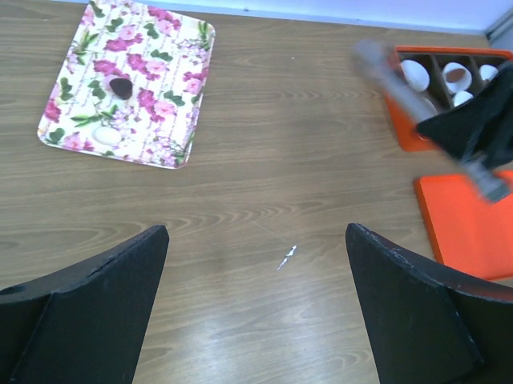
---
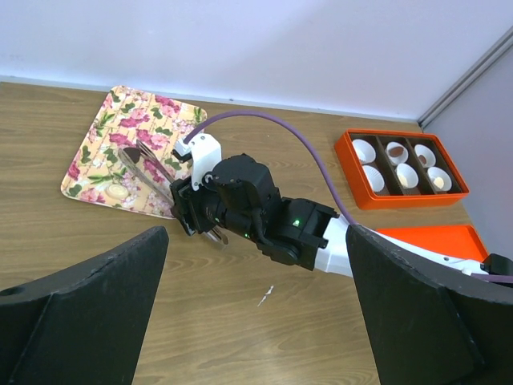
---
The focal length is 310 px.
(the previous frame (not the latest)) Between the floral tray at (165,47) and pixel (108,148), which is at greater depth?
the floral tray at (165,47)

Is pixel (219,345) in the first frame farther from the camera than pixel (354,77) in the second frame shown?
no

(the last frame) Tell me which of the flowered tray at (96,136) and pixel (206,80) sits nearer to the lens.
the flowered tray at (96,136)

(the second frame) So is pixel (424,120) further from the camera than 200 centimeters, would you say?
no

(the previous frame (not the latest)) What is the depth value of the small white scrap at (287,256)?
roughly 47.6 centimeters

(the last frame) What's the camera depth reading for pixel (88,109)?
roughly 64.0 centimeters

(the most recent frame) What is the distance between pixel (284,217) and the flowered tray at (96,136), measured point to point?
roughly 43.3 centimeters

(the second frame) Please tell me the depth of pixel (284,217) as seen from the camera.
roughly 39.6 centimeters

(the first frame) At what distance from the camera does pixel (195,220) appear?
roughly 46.0 centimeters

